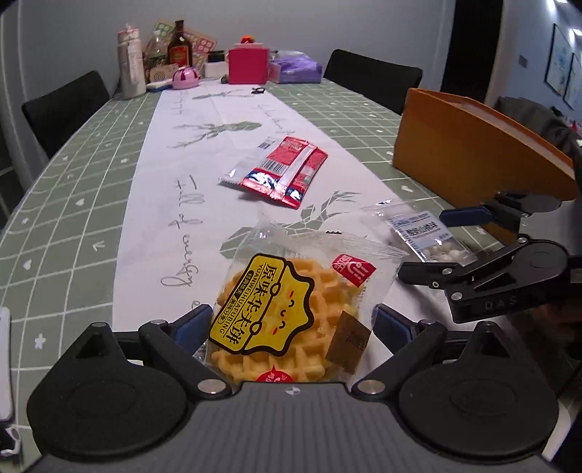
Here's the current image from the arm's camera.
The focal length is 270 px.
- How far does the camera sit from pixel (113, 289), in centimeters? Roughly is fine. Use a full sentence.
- Pixel (113, 289) sits 18 centimeters from the camera.
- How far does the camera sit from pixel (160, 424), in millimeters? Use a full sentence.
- In this image, the depth of pixel (160, 424) is roughly 43 millimeters.
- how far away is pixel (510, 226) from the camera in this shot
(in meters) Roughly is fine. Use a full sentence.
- Pixel (510, 226) sits 0.18 meters from the camera.
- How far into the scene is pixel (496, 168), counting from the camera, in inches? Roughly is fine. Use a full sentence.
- Pixel (496, 168) has a depth from the camera of 9 inches.
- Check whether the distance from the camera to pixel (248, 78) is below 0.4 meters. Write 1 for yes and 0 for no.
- 0
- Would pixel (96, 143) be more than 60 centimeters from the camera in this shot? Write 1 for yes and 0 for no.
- 0
